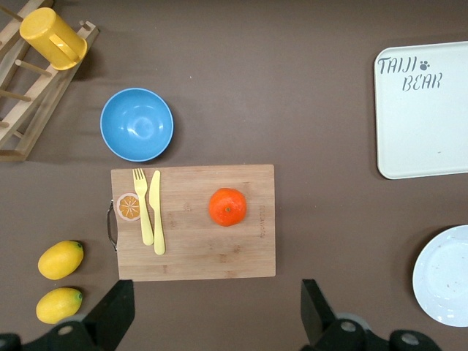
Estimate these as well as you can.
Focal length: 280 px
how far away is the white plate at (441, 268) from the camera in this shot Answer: Close to 61.4cm.
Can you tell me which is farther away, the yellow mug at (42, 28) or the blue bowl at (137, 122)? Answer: It would be the blue bowl.
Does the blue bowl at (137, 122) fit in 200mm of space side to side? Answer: yes
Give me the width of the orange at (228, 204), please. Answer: Maybe 7.1cm.
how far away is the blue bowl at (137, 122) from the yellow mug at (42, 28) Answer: Around 20.2cm, point to point.
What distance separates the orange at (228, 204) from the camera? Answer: Around 52.1cm.
